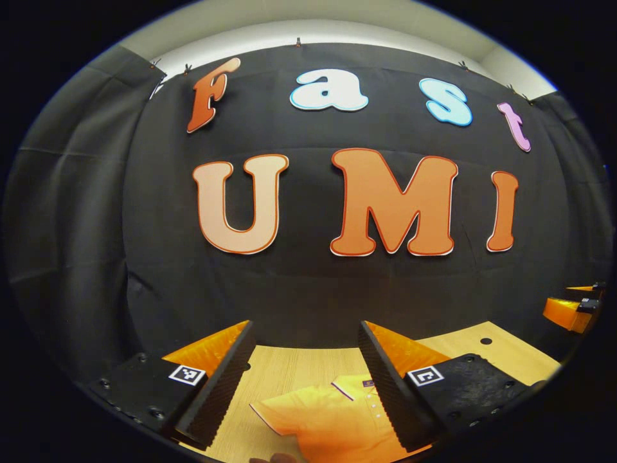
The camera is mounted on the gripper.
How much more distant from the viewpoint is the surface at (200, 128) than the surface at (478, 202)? 139 mm
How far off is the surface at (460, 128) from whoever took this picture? 479 mm
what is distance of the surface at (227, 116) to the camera 605 mm
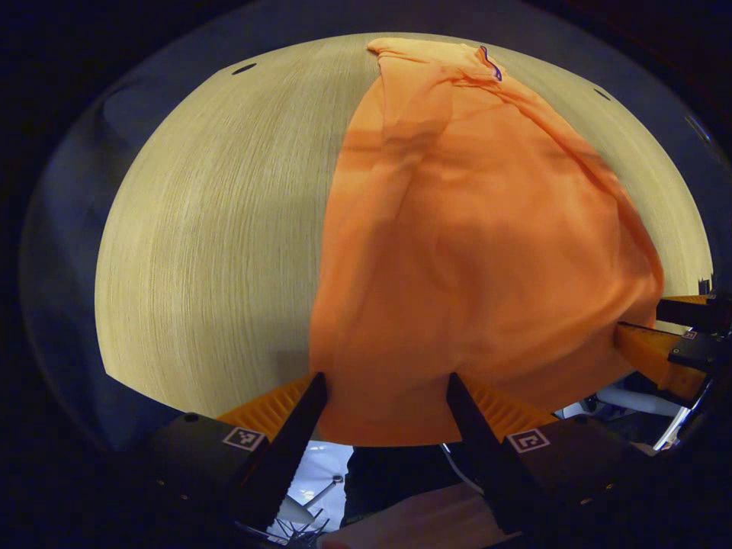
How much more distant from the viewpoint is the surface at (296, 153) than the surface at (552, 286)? 33 mm
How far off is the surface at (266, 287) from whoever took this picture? 156 mm
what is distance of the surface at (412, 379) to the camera 134 mm
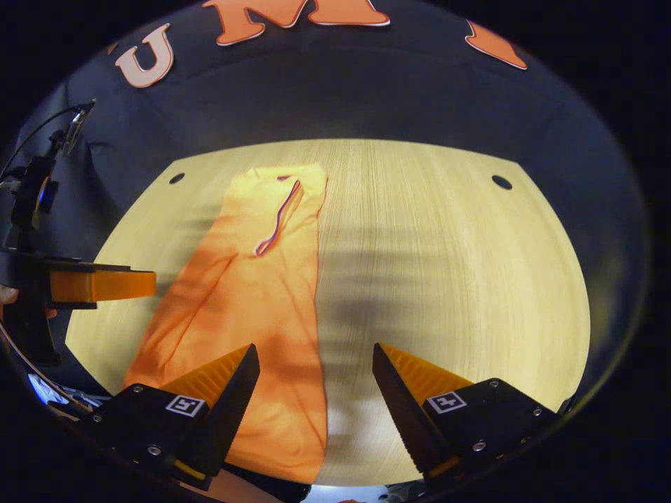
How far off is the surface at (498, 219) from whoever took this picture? 332 mm
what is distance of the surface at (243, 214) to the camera 358 mm
